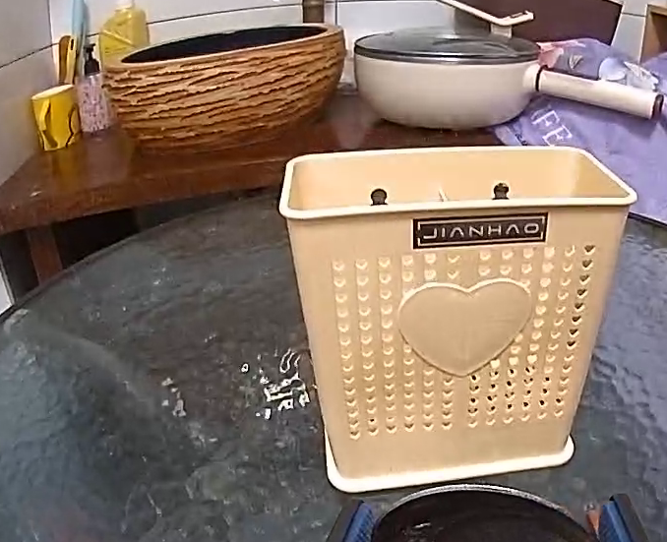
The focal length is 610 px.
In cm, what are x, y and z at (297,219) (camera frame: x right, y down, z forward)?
(-1.4, -1.9, 22.3)

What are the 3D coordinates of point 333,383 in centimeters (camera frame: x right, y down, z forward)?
(0.0, 4.9, 26.5)

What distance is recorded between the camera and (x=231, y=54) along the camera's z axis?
76.7 cm

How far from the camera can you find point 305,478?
1.025ft

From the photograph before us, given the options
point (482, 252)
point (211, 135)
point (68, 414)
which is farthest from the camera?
point (211, 135)

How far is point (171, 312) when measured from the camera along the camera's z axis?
1.570ft

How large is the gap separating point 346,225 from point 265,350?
216 millimetres

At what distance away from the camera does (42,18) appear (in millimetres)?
1047

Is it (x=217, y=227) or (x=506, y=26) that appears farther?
(x=506, y=26)

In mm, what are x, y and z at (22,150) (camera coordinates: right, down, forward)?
(-575, -229, 980)

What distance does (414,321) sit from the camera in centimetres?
24.7

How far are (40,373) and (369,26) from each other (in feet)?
3.213

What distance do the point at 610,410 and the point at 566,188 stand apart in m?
0.145

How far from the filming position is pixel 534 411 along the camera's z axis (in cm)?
27.9

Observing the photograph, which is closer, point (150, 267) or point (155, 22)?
point (150, 267)

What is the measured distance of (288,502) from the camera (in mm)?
298

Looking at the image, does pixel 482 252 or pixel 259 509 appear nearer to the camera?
pixel 482 252

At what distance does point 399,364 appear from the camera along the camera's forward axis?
261 mm

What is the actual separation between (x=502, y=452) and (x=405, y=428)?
55 mm

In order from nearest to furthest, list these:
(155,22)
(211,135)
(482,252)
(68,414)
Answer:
(482,252)
(68,414)
(211,135)
(155,22)

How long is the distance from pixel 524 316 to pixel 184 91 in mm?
664

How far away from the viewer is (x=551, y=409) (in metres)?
0.279

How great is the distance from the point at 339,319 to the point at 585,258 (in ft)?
0.343
